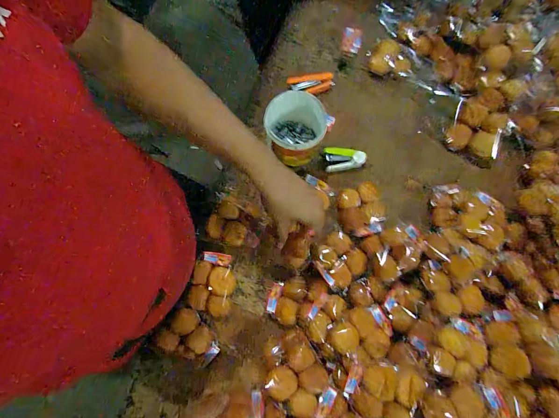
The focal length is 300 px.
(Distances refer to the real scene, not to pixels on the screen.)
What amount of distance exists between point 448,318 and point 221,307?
39.7 centimetres

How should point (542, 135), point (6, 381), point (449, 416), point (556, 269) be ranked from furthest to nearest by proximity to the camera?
point (542, 135) → point (556, 269) → point (449, 416) → point (6, 381)

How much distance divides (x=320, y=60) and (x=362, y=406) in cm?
69.8

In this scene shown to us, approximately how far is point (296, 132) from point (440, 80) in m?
0.336

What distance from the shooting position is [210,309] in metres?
0.548

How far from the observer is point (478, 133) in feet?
2.061

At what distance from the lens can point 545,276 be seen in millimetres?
528

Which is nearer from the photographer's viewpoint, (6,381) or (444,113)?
(6,381)

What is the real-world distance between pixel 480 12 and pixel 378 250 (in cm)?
58.6

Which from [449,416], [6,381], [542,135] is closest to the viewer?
[6,381]

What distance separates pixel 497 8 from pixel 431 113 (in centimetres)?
27.4

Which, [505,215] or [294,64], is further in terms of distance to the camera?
[294,64]

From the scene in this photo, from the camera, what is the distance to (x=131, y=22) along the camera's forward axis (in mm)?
317

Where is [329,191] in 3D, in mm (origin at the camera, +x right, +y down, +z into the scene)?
(100, -36, 598)

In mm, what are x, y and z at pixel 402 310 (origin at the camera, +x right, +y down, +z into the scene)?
(220, 182, 535)

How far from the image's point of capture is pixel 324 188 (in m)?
0.597

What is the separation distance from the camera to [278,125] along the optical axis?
0.623m

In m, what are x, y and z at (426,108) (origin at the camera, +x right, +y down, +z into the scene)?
(0.327, -0.224, 0.668)

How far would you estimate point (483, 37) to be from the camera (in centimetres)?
63.7

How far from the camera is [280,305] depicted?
546mm

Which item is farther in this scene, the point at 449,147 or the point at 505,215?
the point at 449,147

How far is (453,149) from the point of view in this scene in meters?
0.655

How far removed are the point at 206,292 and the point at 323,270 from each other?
0.711 ft
